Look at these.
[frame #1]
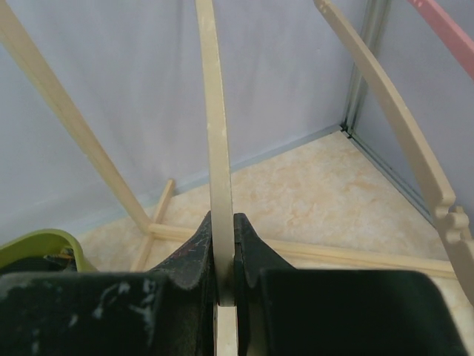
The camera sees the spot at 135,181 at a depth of 65 centimetres.
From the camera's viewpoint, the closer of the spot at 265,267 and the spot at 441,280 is the spot at 265,267.
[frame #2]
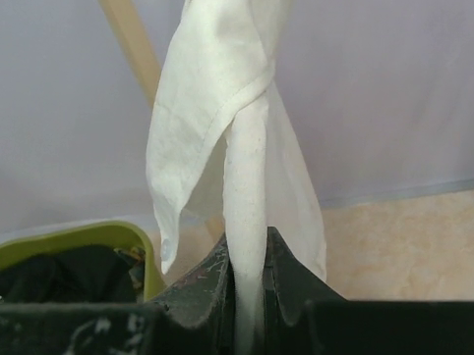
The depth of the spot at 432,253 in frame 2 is 62 centimetres.
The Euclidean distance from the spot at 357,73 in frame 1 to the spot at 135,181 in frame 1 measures 55 centimetres.
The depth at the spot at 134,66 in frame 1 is 47 centimetres.
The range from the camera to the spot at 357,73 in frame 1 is 65 centimetres.
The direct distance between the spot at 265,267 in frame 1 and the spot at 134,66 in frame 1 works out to 48 centimetres.
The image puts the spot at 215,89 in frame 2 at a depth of 13 centimetres.
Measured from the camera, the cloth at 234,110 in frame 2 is 13 centimetres away.
